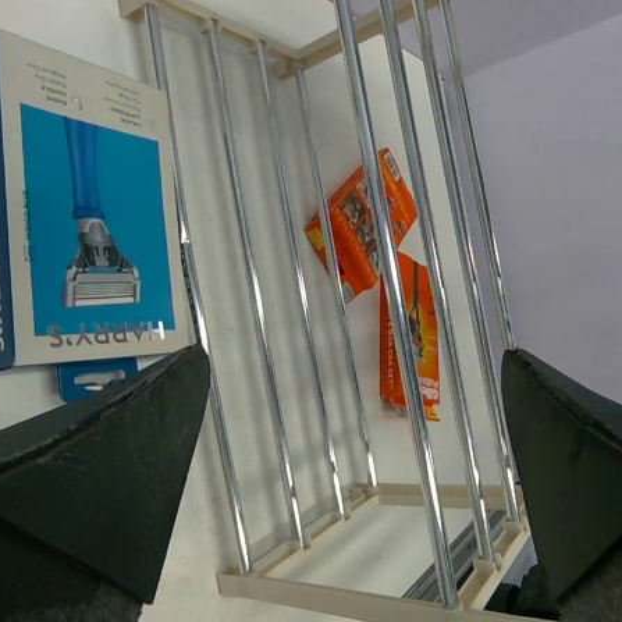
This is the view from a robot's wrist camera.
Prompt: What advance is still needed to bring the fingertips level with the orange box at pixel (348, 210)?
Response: 35.8 cm

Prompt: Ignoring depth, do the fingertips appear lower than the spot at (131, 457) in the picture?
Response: no

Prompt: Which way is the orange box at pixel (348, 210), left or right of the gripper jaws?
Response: left

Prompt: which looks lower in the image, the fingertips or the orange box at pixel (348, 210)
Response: the fingertips

